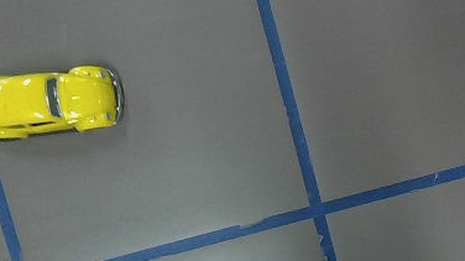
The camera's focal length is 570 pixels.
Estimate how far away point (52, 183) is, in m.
0.454
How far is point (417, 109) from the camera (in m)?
0.464
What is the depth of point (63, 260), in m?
0.456
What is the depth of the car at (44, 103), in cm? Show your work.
Actual size: about 4.5 cm
Edge pixels: (41, 73), (48, 133)
Size in pixels = sqrt((48 - 41)^2 + (133 - 73)^2) = 60 px
Depth = focal length * actual size / size in pixels = 570 * 4.5 / 60 = 42.8 cm
